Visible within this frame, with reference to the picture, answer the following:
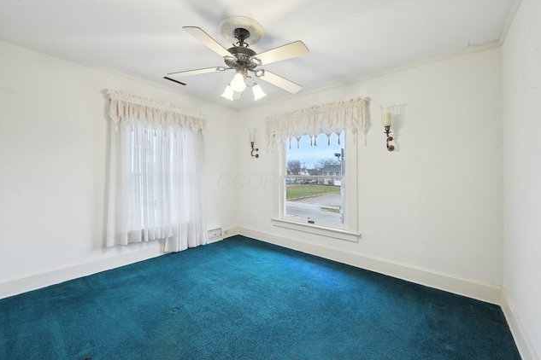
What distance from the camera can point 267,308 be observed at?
2.01 metres

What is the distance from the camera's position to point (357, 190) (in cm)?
294

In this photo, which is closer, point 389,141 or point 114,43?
point 114,43

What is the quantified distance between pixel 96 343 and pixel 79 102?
241 cm

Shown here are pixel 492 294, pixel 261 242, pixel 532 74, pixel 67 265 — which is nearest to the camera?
pixel 532 74

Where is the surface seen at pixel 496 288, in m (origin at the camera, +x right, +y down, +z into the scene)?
(2.04, 0.99, 2.07)

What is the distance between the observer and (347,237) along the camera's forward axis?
118 inches

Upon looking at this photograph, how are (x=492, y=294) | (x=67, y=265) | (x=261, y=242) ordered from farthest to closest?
(x=261, y=242)
(x=67, y=265)
(x=492, y=294)

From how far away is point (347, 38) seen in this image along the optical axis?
209 centimetres

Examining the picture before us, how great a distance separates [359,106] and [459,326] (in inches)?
91.9

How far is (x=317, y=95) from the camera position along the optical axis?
10.8ft

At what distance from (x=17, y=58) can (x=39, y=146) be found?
33.1 inches

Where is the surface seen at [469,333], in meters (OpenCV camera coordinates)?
(1.47, 1.14, 1.69)

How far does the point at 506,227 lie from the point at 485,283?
58 centimetres

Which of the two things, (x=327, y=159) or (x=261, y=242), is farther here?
(x=261, y=242)

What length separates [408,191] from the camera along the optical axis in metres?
2.55

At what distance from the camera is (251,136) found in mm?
3981

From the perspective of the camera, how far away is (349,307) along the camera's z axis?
6.64ft

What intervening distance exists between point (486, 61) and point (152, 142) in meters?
3.75

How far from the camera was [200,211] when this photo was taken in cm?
359

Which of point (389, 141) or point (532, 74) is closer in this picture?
point (532, 74)

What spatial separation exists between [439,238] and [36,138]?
422cm

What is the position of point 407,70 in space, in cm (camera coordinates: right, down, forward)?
(152, -122, 255)
